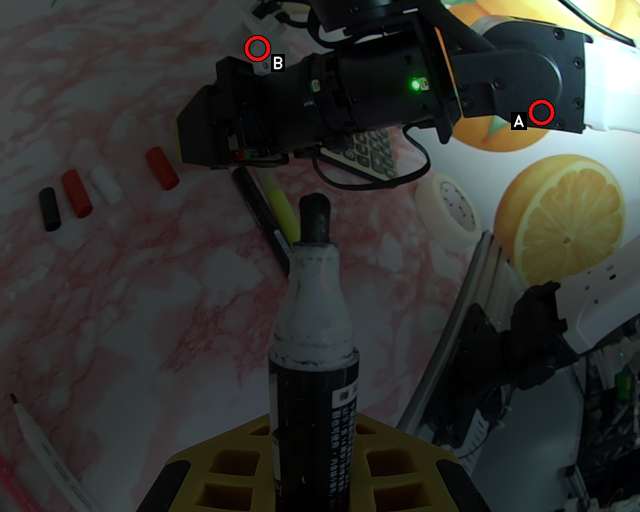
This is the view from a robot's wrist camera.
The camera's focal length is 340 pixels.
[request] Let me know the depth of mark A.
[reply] approximately 11.6 centimetres
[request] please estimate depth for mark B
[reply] approximately 18.7 centimetres
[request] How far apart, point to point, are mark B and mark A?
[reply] approximately 17.3 centimetres
